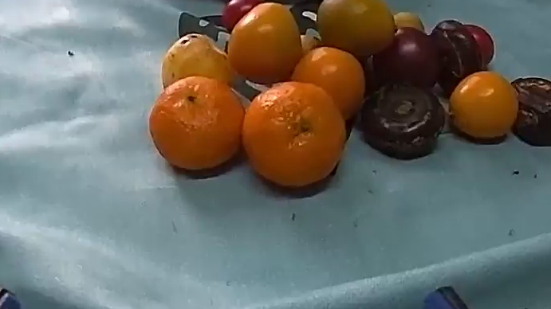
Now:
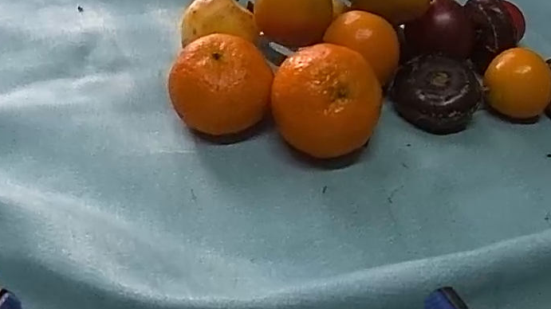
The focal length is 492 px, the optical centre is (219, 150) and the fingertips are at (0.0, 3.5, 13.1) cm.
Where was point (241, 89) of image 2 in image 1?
[214, 128]
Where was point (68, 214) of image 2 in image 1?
[61, 247]
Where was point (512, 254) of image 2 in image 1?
[465, 269]
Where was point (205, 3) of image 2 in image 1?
[182, 47]
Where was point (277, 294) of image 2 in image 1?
out of view
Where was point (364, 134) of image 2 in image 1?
[330, 163]
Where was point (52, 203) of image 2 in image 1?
[47, 237]
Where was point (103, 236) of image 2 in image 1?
[92, 265]
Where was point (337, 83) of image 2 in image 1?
[300, 118]
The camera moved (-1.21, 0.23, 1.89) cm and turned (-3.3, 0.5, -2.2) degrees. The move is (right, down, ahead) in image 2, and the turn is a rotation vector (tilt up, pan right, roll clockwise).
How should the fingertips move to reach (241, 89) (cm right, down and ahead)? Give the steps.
Same point in image 1: (214, 128)
Lens distortion: small
Without the rotation = (214, 128) rotated by (3.3, -0.5, 2.2) degrees = (211, 99)
Disparity in x = 211 − 241 = -30 px
Pixels from centre = 211 − 219 = -8 px
Depth = (focal length × move right − pixels from centre × move ahead) / disparity = (492 × (-1.21) − (-8) × 1.89) / (-30) = (-595.32 − (-15.12)) / (-30) = -580.2 / (-30) = 19.3 cm
Right of the camera = (x − centre x) × depth / focal length = (241 − 219) × 19.3 / 492 = 0.9 cm
Down from the camera = (y − centre y) × depth / focal length = (89 − 150) × 19.3 / 492 = -2.4 cm
From the fingertips = (right, down, depth) − fingertips = (0.9, -2.4, 19.3) − (0.0, 3.5, 13.1) = (0.9, -5.9, 6.2) cm
Between the fingers? no
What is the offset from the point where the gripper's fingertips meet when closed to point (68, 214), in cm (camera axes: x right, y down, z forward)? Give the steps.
Same point in image 1: (61, 247)
Lens distortion: too large to triangulate
Depth by eye ≈ 17.1 cm
Right of the camera ≈ -5.5 cm
Down from the camera ≈ 2.3 cm
From the fingertips = (right, down, depth) − fingertips = (-5.5, 2.3, 17.1) − (0.0, 3.5, 13.1) = (-5.5, -1.2, 4.0) cm
Between the fingers? no
